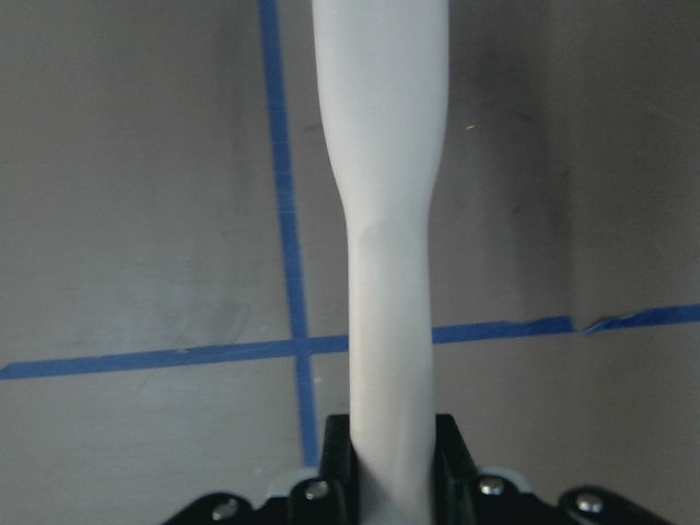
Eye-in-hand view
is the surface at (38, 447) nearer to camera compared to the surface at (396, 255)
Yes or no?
No.
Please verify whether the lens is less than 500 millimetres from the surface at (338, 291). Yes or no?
Yes.
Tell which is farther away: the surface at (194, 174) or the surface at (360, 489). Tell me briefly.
The surface at (194, 174) is more distant.
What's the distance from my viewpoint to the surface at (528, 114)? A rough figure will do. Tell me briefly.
Maybe 265 millimetres.
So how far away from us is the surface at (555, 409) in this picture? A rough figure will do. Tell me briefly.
The surface at (555, 409) sits about 291 millimetres away.
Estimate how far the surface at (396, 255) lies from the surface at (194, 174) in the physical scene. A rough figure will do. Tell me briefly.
Just about 171 millimetres.
